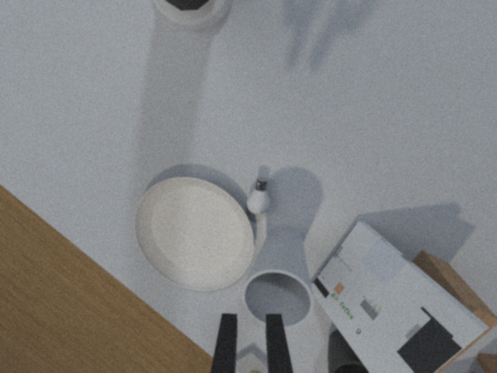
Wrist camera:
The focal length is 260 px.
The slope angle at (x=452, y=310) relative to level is 50 deg.
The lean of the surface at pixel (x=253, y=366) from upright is 90 deg.
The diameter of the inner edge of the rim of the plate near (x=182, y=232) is 163 millimeters.
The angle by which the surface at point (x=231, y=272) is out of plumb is 51 deg.
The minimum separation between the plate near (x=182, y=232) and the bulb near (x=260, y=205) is 6 millimeters.
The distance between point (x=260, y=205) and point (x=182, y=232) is 128 millimeters.
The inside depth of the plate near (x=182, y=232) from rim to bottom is 15 millimeters.
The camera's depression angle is 69 deg.
